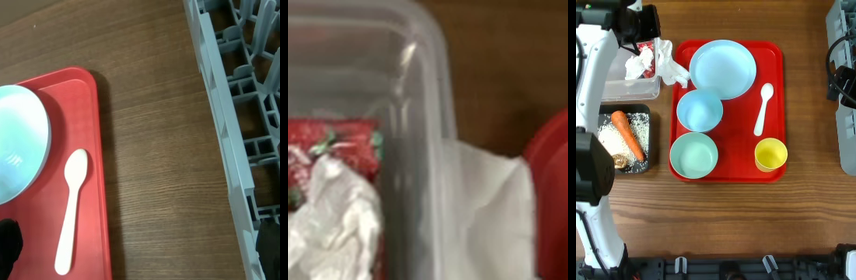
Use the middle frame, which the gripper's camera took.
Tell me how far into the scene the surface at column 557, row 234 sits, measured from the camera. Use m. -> 0.285 m
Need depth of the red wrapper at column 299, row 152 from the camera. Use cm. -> 25.7 cm
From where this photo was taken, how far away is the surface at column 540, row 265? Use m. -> 0.282 m
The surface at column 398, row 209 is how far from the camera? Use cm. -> 27.2 cm
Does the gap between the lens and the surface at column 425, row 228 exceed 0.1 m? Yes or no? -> yes
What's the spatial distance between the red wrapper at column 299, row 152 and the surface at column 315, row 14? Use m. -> 0.078 m
